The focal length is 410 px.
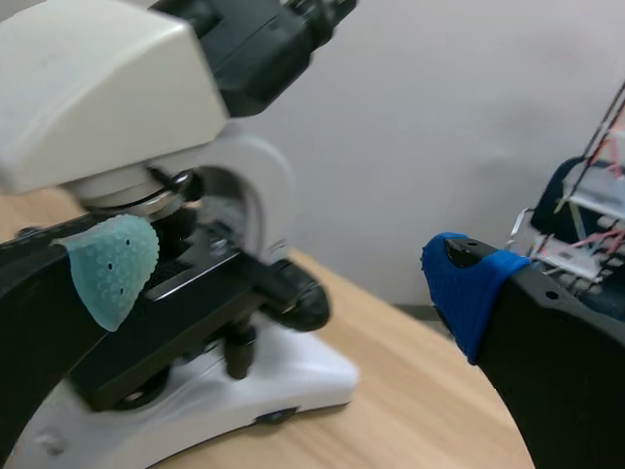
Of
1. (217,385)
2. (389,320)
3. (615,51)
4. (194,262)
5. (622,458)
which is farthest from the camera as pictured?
(615,51)

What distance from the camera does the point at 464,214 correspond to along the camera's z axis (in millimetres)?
1369

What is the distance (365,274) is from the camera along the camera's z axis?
1529mm

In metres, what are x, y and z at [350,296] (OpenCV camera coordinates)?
(0.054, 0.087, 0.569)

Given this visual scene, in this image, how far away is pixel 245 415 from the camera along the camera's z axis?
0.360 m

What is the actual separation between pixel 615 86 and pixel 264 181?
1.272 m

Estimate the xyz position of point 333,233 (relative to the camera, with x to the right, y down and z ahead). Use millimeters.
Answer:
(73, -4, 1429)

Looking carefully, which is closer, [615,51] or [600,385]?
[600,385]

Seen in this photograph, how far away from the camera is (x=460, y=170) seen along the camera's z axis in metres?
1.283

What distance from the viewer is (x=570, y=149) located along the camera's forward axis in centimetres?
121.5

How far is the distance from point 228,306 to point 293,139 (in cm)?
100.6

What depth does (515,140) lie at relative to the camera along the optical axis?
48.00 inches

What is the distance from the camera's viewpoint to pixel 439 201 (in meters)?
1.347

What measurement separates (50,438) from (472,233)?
1.350m

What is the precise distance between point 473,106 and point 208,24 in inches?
43.97

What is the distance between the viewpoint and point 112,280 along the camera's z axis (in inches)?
4.13

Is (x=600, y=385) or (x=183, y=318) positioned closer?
(x=600, y=385)

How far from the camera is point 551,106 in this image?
1.158 meters

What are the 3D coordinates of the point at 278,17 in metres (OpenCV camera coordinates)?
(-0.020, -0.125, 0.232)

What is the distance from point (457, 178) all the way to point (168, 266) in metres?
1.189

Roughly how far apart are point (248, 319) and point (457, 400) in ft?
0.953

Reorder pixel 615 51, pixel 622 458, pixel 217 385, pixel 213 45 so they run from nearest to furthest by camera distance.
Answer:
1. pixel 622 458
2. pixel 213 45
3. pixel 217 385
4. pixel 615 51

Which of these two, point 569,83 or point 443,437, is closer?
point 443,437
